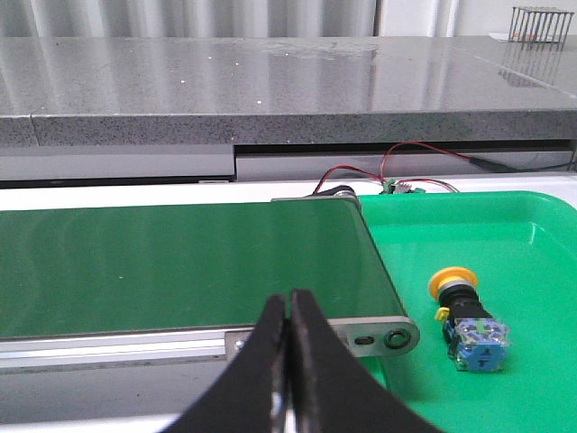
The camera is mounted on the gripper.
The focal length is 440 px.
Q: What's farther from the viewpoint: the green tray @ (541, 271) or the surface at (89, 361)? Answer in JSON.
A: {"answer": "green tray @ (541, 271)"}
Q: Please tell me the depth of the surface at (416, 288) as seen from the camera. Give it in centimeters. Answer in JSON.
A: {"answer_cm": 38.2}
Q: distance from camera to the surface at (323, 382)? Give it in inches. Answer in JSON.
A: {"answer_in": 2.9}
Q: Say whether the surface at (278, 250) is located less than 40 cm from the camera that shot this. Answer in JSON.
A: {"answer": true}
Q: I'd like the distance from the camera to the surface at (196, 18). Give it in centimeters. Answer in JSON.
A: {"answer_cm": 101.3}
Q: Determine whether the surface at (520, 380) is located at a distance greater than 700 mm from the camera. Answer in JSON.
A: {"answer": false}
